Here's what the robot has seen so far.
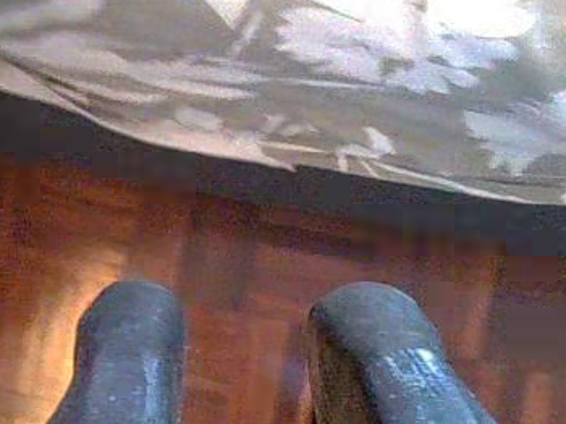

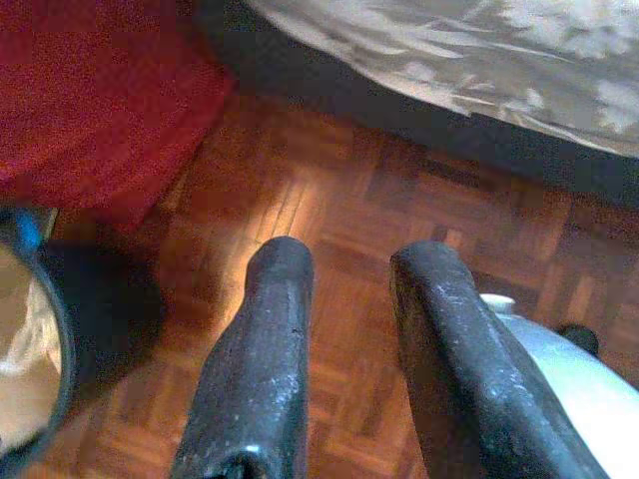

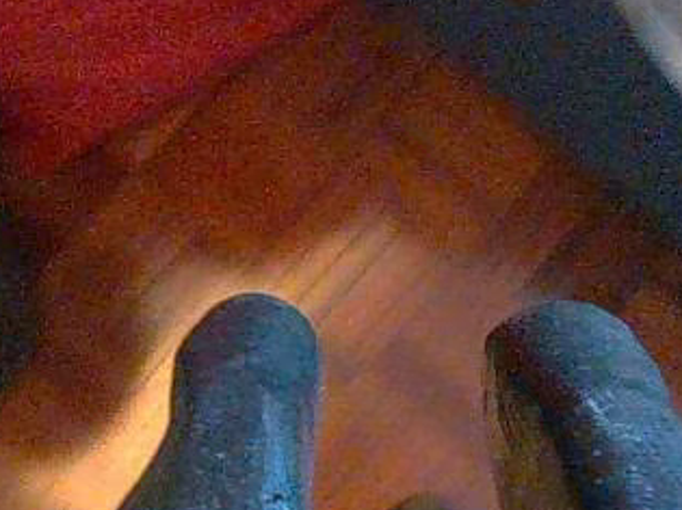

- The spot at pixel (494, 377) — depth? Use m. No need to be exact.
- 0.10 m
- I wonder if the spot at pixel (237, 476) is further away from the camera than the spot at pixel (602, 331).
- No
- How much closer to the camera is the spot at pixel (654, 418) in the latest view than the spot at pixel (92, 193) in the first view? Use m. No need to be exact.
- 0.59 m
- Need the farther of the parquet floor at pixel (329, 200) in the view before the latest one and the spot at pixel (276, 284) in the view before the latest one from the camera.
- The parquet floor at pixel (329, 200) in the view before the latest one
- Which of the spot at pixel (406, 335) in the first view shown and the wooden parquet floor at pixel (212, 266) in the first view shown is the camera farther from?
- The wooden parquet floor at pixel (212, 266) in the first view shown
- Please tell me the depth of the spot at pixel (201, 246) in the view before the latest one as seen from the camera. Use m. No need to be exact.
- 0.68 m
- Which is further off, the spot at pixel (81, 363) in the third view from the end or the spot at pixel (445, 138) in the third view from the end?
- The spot at pixel (445, 138) in the third view from the end
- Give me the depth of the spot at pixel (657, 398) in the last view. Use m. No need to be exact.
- 0.08 m
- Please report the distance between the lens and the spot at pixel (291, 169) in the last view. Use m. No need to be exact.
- 0.71 m
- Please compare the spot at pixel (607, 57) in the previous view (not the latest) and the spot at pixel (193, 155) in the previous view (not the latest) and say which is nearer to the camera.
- The spot at pixel (607, 57) in the previous view (not the latest)
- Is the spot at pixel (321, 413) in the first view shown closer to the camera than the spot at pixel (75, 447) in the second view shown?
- Yes
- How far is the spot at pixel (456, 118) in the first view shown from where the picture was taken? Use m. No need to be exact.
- 0.38 m
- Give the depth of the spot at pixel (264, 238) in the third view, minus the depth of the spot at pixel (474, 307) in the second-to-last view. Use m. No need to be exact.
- 0.63 m
